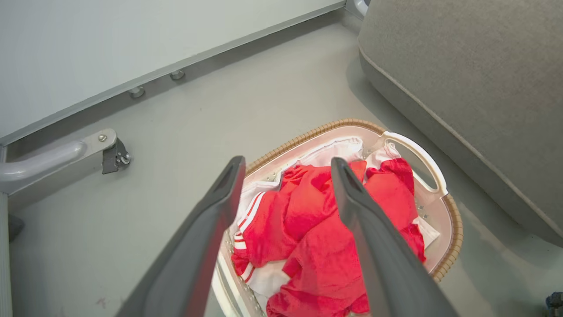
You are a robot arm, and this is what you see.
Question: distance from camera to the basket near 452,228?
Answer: 26.7 cm.

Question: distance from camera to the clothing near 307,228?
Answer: 25.5 cm.

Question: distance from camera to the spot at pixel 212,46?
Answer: 53.3 cm.

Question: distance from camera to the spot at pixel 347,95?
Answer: 56.5 cm.

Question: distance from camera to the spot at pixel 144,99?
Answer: 55.9 cm.

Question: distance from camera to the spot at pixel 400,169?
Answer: 31.7 cm.

